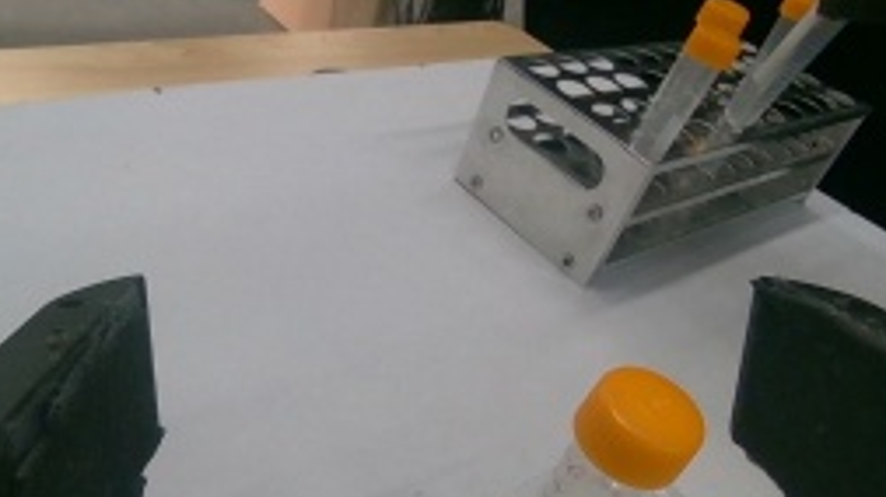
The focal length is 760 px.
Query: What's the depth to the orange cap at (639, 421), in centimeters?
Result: about 13.3cm
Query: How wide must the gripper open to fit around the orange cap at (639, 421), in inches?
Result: about 0.8in
